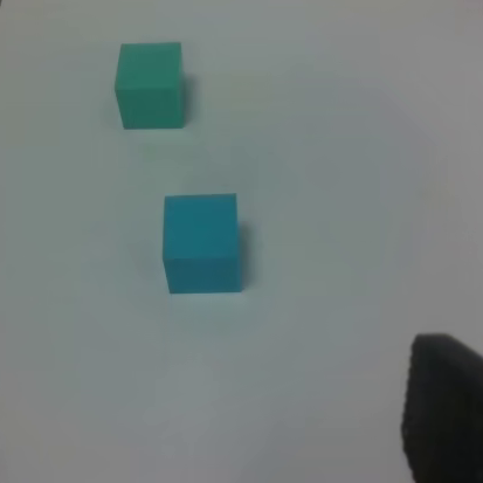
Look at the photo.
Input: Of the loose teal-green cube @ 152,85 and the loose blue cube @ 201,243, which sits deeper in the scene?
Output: The loose teal-green cube
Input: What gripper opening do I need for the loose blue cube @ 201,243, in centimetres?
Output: Around 3.9 centimetres
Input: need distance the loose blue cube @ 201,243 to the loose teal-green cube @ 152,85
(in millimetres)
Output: Around 119 millimetres
